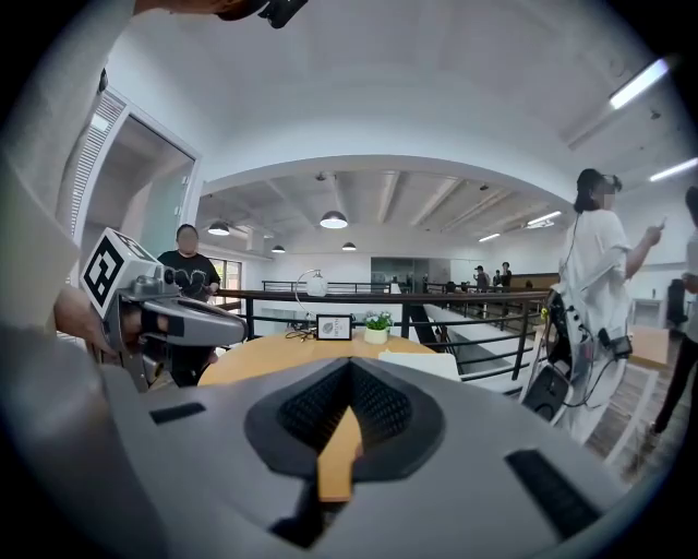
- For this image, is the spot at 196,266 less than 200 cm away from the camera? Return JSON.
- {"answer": true}
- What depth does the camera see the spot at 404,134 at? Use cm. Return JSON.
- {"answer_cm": 118}
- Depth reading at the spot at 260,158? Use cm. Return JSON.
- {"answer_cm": 129}
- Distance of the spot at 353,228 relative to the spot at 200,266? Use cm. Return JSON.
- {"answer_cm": 567}
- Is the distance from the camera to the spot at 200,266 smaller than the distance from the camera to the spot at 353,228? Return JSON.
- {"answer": true}
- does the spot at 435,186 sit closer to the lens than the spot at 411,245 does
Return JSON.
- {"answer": true}
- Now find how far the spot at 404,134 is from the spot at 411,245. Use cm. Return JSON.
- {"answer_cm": 541}
